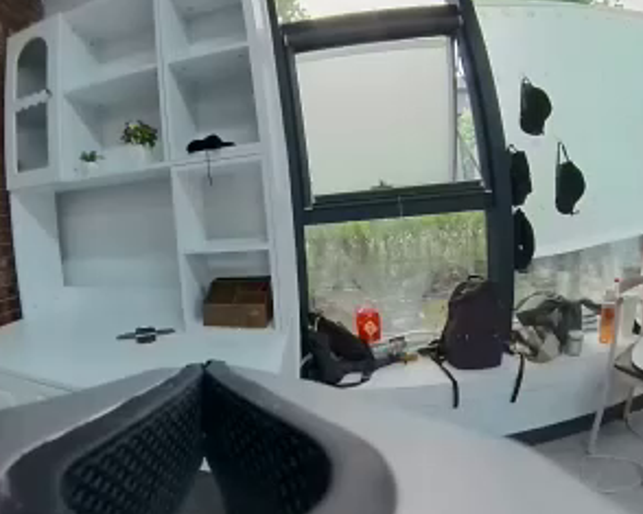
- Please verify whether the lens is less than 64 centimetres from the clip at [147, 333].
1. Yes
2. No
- 2.
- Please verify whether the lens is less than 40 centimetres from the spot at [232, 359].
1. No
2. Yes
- 1.
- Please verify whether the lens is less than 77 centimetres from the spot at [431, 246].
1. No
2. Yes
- 1.
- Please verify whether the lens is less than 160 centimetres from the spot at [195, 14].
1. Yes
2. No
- 1.
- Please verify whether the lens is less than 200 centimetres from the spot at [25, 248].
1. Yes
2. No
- 1.
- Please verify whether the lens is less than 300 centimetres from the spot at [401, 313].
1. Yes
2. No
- 1.
